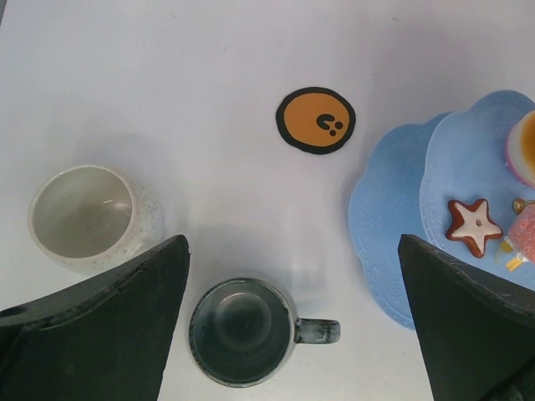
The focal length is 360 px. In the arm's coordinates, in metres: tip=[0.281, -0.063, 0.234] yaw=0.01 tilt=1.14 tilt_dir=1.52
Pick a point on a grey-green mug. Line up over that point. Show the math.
Grey-green mug: pixel (247, 329)
Where the gripper would land: (264, 273)
Offset right in the picture ≈ -0.015 m
Offset up in the picture ≈ -0.054 m
Picture right, in the arm's axes = (cos(yaw), sin(yaw)) = (cos(0.01), sin(0.01)) = (1.000, 0.010)
Picture up, in the arm's axes = (-sin(yaw), cos(yaw)) = (-0.010, 1.000)
Move = offset right · picture right + offset up · picture up = -0.015 · (1.000, 0.010) + (-0.054) · (-0.010, 1.000) = (-0.014, -0.054) m
New position = tip + move = (0.281, -0.063) + (-0.014, -0.054) = (0.267, -0.117) m
Length of the move = √((-0.014)² + (-0.054)²) = 0.056 m
Lined up before the move (within 0.02 m)? 0.056 ≥ 0.02, so no
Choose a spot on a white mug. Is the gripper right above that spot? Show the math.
White mug: pixel (95, 216)
Where the gripper would land: (264, 273)
Offset right in the picture ≈ -0.163 m
Offset up in the picture ≈ 0.051 m
Picture right, in the arm's axes = (cos(yaw), sin(yaw)) = (cos(0.01), sin(0.01)) = (1.000, 0.010)
Picture up, in the arm's axes = (-sin(yaw), cos(yaw)) = (-0.010, 1.000)
Move = offset right · picture right + offset up · picture up = -0.163 · (1.000, 0.010) + 0.051 · (-0.010, 1.000) = (-0.164, 0.049) m
New position = tip + move = (0.281, -0.063) + (-0.164, 0.049) = (0.117, -0.014) m
Length of the move = √((-0.164)² + 0.049²) = 0.171 m
Lined up (within 0.02 m)? 0.171 ≥ 0.02, so no
